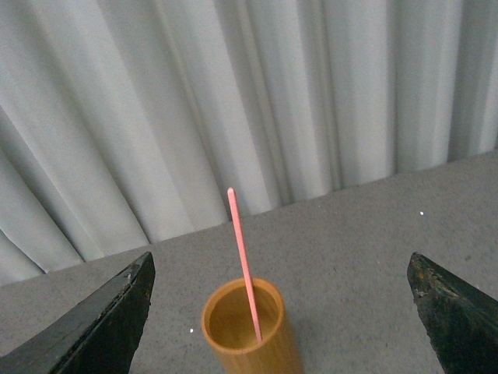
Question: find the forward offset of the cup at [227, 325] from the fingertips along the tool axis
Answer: roughly 134 millimetres

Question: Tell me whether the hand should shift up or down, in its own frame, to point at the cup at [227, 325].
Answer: down

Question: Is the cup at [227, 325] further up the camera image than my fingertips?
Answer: no

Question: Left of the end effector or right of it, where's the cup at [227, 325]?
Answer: left

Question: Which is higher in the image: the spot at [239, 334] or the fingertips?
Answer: the fingertips

